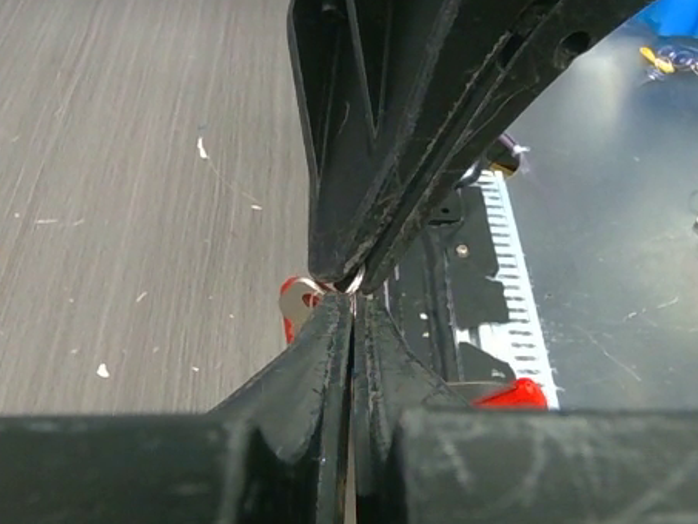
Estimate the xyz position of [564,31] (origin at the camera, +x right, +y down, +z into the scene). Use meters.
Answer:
(0.047, -0.050, 0.142)

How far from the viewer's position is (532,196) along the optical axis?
60.4cm

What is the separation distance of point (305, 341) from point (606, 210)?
0.548m

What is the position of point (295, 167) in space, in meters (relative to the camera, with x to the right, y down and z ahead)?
(-0.049, -0.087, 0.607)

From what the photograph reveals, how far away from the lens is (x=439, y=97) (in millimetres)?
143

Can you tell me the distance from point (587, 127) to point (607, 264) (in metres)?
0.182

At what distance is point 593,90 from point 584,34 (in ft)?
2.049

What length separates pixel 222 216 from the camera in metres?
0.562

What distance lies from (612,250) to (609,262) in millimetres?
15

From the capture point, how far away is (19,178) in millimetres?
570

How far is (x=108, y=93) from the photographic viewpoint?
2.128 ft

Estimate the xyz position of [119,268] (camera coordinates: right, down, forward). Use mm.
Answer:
(-178, 5, 521)

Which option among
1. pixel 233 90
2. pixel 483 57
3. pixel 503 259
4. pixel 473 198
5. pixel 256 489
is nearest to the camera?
pixel 256 489

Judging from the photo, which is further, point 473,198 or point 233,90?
point 233,90

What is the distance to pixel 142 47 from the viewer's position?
701mm

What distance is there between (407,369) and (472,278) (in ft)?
1.484

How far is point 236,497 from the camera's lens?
0.038 meters

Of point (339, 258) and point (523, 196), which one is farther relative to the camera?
point (523, 196)

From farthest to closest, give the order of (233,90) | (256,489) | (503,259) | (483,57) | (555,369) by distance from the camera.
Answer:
(233,90)
(503,259)
(555,369)
(483,57)
(256,489)

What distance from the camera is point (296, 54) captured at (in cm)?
17.5

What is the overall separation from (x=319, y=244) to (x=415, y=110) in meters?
0.043

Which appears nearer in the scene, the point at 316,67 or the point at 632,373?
the point at 316,67

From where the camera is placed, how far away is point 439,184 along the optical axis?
0.155m
